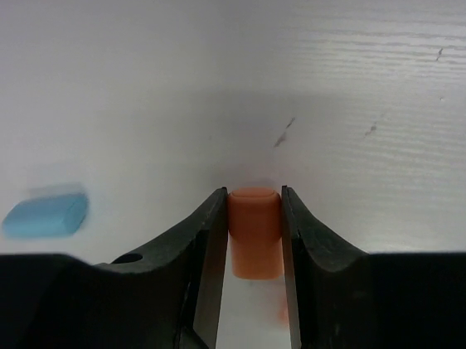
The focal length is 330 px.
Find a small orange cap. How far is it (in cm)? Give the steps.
Position in the image: (254, 224)
Opposite edges: (253, 187), (257, 278)
Size in the image = √((257 − 253)² + (278 − 187)²) = 91 px
Physical size ≈ 4.1 cm
Depth = focal length × physical size / size in the image = 330 × 4.1 / 91 = 14.9 cm
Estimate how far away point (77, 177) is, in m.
0.187
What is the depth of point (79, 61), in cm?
17.5
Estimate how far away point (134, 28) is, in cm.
16.8
